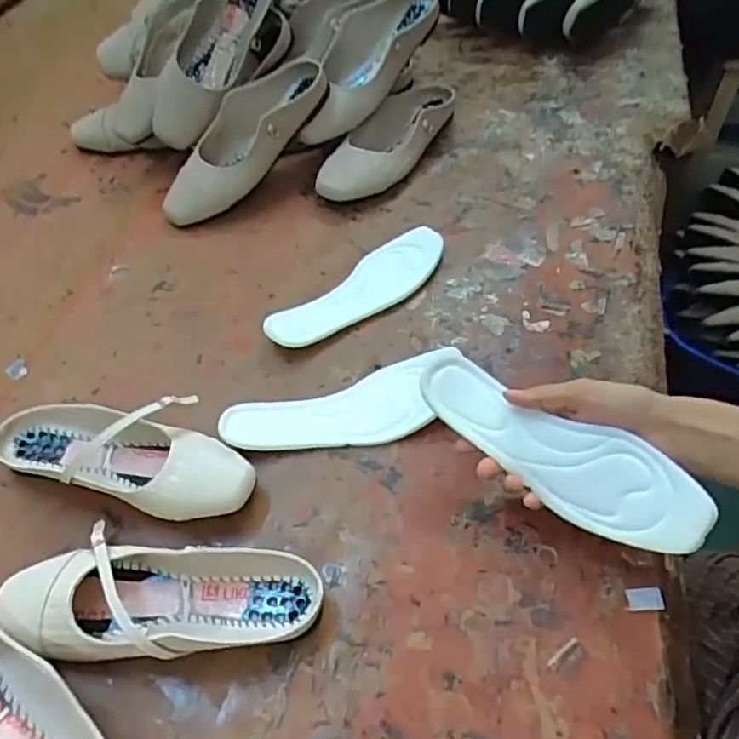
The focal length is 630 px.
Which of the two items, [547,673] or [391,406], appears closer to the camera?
[547,673]

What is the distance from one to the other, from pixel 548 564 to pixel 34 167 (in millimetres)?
895

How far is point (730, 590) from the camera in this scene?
506 mm

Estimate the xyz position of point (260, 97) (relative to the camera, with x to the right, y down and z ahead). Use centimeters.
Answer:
(-13.5, -33.9, 79.0)

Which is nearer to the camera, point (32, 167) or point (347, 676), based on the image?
point (347, 676)

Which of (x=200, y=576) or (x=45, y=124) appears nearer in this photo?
(x=200, y=576)

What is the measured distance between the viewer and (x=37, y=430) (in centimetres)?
57.3

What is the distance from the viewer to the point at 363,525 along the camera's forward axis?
50.6cm

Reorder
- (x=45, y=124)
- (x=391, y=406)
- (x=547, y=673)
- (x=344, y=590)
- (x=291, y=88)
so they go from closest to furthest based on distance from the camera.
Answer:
1. (x=547, y=673)
2. (x=344, y=590)
3. (x=391, y=406)
4. (x=291, y=88)
5. (x=45, y=124)

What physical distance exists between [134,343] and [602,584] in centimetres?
49.1

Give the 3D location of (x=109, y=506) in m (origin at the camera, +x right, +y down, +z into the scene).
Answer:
(-0.216, 0.114, 0.527)

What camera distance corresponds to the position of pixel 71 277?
2.438ft

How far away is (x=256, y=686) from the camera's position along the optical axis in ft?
1.429

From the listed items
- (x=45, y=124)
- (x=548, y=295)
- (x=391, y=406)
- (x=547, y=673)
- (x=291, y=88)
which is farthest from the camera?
(x=45, y=124)

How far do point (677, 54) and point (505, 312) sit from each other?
0.539 meters

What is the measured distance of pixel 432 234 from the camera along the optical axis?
2.322ft

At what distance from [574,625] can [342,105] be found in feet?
2.239

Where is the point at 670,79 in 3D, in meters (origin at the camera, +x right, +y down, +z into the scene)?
(0.397, -0.382, 0.835)

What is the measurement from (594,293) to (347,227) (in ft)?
0.962

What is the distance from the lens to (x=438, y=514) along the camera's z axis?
50.6 centimetres

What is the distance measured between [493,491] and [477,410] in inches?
3.00

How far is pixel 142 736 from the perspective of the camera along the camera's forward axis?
0.423 m

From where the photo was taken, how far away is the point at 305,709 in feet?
1.398
